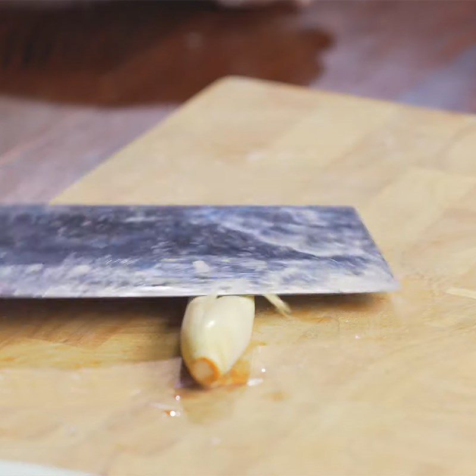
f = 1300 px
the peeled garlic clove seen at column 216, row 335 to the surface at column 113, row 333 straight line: 28 mm
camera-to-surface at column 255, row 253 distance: 308 mm
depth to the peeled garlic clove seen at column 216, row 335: 283 mm
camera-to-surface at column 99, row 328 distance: 300 mm
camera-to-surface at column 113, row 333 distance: 298 mm
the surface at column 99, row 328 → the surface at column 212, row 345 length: 33 mm
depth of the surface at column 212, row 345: 281 mm
